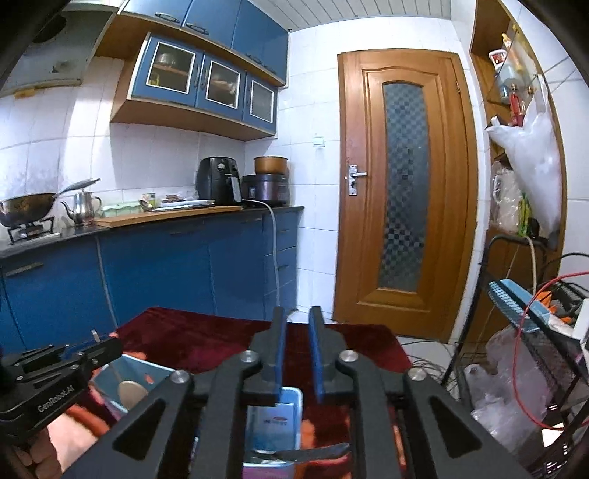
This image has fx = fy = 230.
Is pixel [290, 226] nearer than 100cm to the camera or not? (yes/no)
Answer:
no
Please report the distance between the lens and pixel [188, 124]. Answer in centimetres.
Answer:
106.3cm
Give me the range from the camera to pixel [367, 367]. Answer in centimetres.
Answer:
7.0cm
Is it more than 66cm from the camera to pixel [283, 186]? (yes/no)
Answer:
yes
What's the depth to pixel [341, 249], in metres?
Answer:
1.358m
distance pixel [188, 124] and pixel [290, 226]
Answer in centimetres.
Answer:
93.1cm
